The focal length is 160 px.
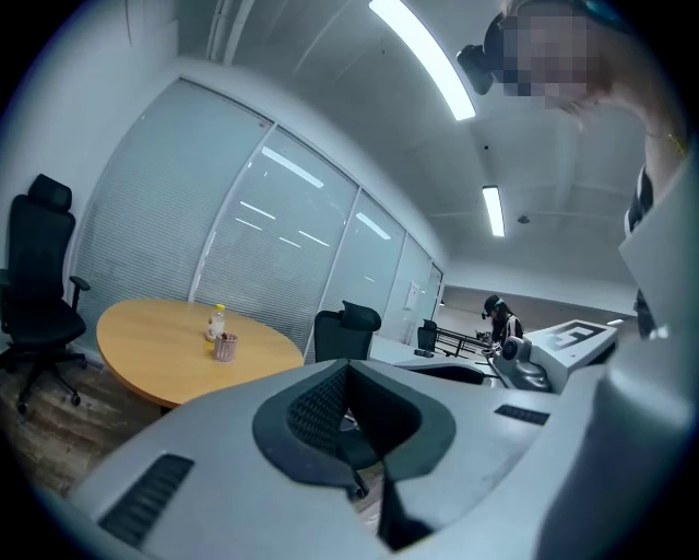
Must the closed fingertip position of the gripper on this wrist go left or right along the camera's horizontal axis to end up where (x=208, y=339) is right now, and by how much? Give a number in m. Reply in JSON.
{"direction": "left", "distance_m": 0.648}

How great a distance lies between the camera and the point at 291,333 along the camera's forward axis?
4.989 feet

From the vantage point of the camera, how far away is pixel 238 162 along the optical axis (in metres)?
1.020

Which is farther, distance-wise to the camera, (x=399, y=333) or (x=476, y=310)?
(x=476, y=310)

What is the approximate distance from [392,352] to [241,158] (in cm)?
217.3

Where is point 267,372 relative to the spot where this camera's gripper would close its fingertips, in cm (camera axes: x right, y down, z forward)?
(-34.2, 32.0, 47.1)

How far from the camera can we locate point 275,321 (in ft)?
4.637

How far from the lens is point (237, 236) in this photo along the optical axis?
1.134 m

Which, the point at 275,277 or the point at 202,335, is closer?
the point at 202,335

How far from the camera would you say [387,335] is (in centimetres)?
253.1

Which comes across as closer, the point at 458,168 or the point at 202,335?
the point at 202,335

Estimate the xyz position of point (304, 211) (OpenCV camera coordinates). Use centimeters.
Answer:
(-42.4, -65.2, 145.9)

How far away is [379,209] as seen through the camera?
6.870 feet

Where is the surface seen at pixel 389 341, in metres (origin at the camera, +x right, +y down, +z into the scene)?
(0.488, 0.744, 1.909)

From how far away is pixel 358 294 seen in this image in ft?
6.623

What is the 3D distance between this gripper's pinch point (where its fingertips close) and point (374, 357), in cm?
123.1

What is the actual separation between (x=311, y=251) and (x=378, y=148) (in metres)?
1.841

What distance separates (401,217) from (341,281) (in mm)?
1494

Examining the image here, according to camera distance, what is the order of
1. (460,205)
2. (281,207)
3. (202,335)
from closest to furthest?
1. (202,335)
2. (281,207)
3. (460,205)

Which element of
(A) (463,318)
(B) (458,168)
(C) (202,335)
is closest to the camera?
(C) (202,335)

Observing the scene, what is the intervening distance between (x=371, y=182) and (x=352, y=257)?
1.069 m

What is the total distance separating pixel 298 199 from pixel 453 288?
4.064 meters

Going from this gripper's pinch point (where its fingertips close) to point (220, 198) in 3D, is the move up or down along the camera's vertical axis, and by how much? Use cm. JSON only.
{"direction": "up", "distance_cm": 68.4}

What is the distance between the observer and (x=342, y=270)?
1818 millimetres

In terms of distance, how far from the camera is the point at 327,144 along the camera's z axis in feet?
4.907

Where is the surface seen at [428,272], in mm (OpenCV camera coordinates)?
(1664, -164, 3257)

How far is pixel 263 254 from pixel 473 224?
4.271 metres
